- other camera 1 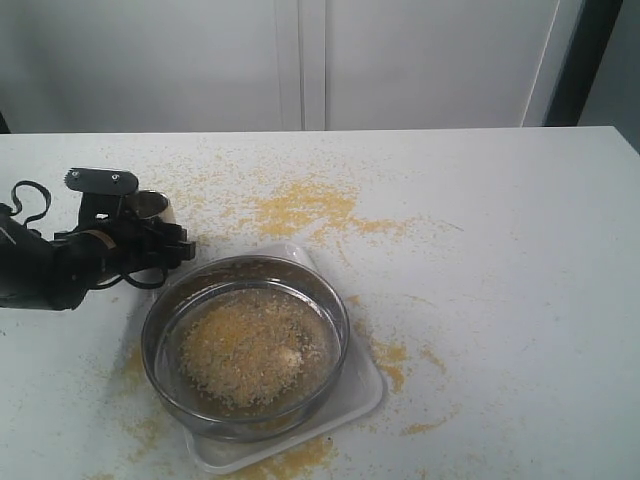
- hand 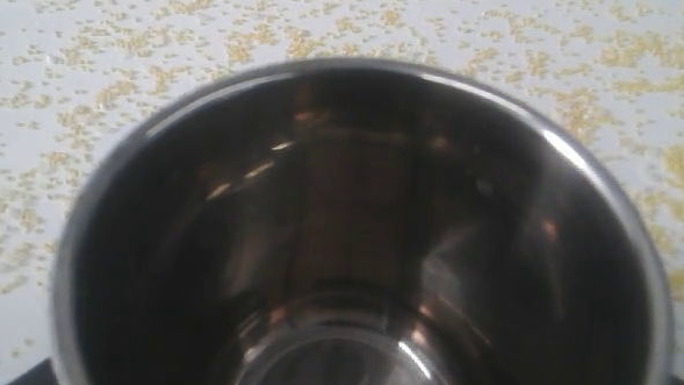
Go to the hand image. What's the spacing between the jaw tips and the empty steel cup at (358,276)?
0.7 inches.
